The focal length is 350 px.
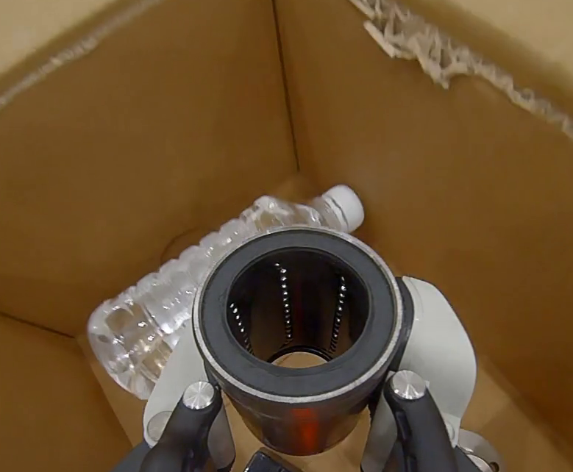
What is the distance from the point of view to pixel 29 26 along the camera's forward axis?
0.158 metres

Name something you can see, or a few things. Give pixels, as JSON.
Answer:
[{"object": "clear water bottle", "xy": [161, 309]}, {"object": "box", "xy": [460, 228]}, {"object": "black bearing sleeve", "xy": [299, 378]}]

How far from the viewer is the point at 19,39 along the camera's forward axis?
0.156 m

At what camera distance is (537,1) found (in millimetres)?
114

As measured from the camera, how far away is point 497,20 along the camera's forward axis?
0.117 meters

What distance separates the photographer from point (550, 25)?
0.362 feet
